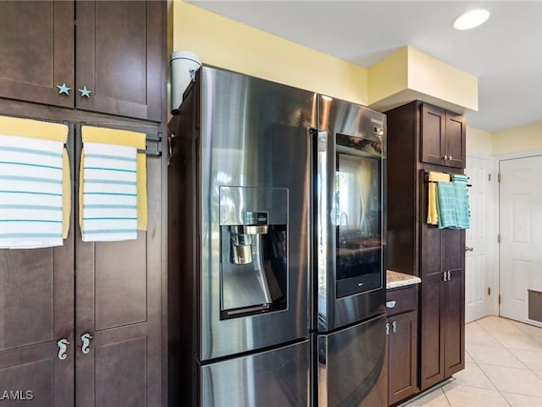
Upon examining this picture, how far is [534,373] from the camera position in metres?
2.53

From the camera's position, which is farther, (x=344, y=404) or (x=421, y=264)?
(x=421, y=264)

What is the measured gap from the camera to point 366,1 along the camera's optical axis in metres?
1.56

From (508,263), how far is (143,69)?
4.79m

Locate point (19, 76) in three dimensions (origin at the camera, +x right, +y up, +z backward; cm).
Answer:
(-86, 43, -97)

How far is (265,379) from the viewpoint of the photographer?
3.94 ft

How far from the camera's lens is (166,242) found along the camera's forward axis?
4.08ft

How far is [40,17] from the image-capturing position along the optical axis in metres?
1.01

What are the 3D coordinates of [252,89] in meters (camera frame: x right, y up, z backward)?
(-0.08, 0.48, -1.20)

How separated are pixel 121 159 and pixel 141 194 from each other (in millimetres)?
157

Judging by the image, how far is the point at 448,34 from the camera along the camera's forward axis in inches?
72.3

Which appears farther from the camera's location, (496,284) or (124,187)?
(496,284)

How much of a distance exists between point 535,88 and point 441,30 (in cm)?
160

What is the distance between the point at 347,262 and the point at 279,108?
0.83 m

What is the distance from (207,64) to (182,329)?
1435 millimetres

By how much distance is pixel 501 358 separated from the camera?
278 centimetres

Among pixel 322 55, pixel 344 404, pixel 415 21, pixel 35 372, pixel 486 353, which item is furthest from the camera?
pixel 486 353

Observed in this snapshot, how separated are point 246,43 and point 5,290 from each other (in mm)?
1715

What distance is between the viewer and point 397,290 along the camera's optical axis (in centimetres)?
197

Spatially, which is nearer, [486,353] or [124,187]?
[124,187]

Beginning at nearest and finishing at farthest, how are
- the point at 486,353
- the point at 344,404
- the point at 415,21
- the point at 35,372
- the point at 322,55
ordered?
the point at 35,372 → the point at 344,404 → the point at 415,21 → the point at 322,55 → the point at 486,353

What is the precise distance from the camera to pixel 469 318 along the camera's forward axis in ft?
12.1

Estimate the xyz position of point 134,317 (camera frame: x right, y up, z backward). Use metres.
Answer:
(-0.56, -0.47, -1.16)
